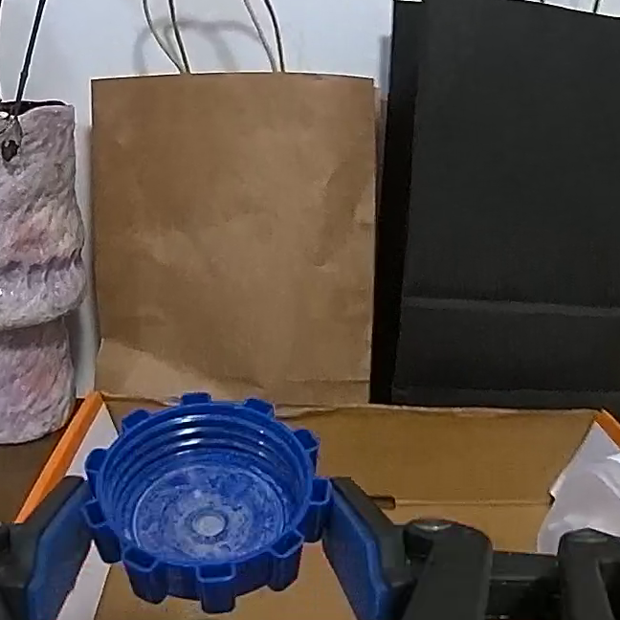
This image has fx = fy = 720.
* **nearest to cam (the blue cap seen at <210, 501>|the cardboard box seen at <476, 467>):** blue cap
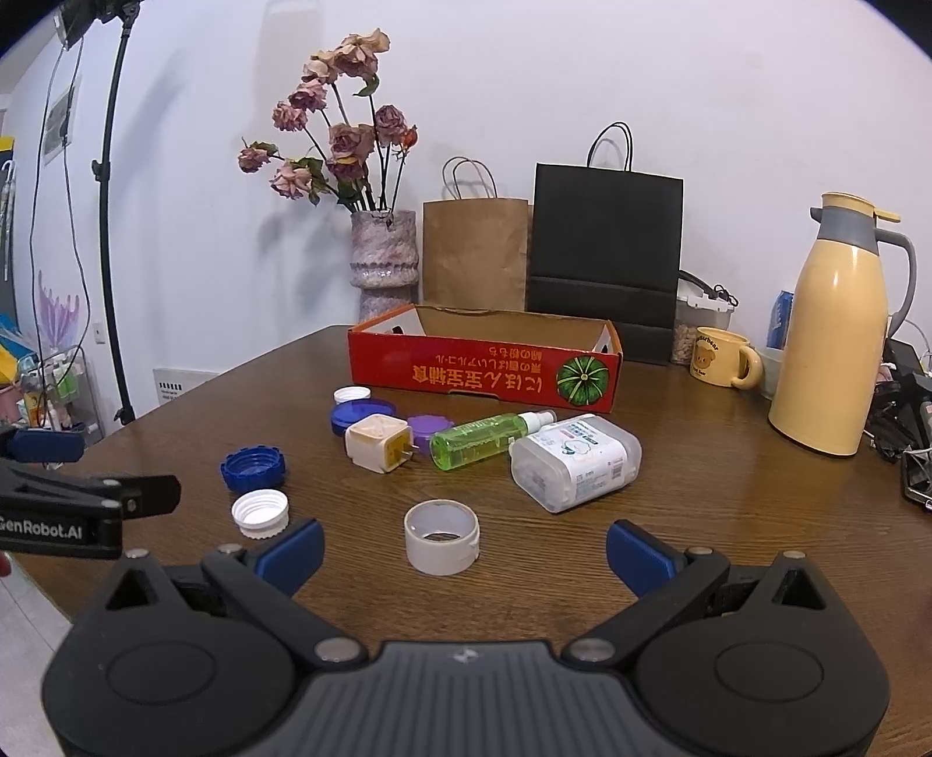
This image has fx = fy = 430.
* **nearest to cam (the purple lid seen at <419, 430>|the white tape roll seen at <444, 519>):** white tape roll
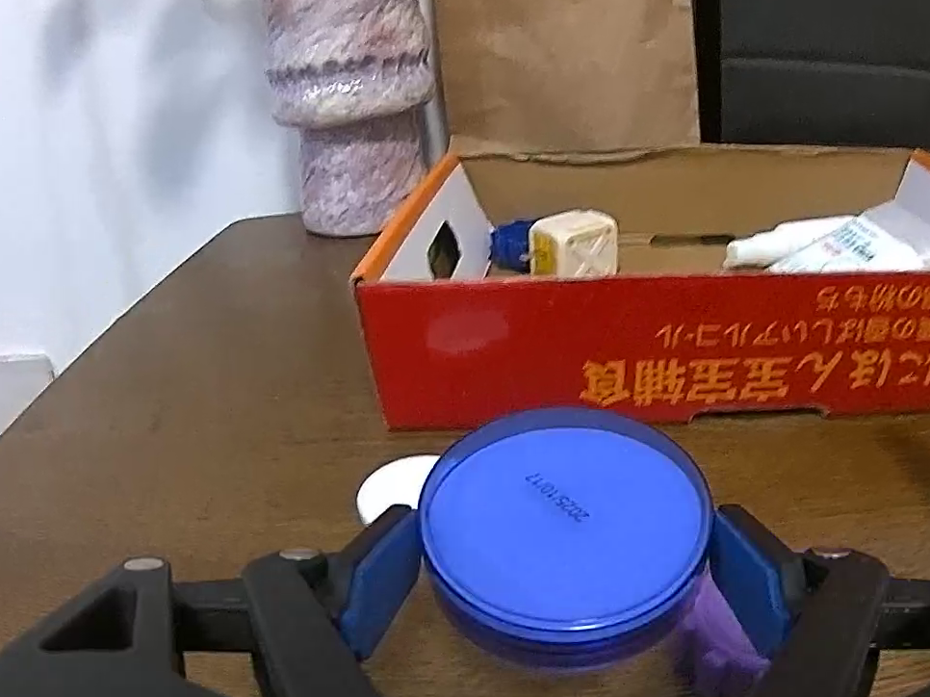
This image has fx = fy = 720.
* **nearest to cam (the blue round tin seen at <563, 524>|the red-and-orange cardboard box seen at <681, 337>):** blue round tin
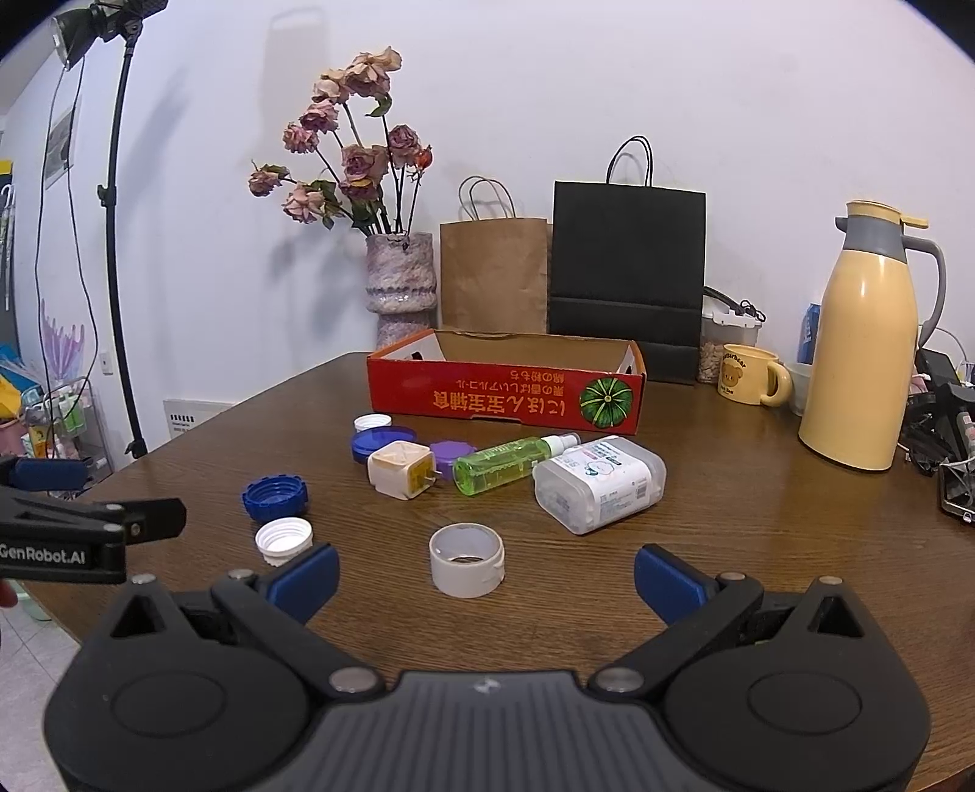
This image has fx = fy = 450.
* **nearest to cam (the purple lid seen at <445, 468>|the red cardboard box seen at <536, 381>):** purple lid
